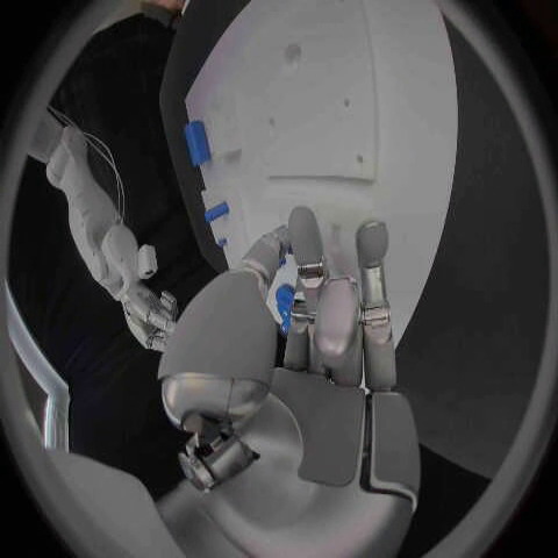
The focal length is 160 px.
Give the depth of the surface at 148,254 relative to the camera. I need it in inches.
9.4

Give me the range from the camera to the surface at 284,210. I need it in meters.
0.148

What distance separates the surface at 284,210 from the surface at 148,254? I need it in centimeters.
27.5

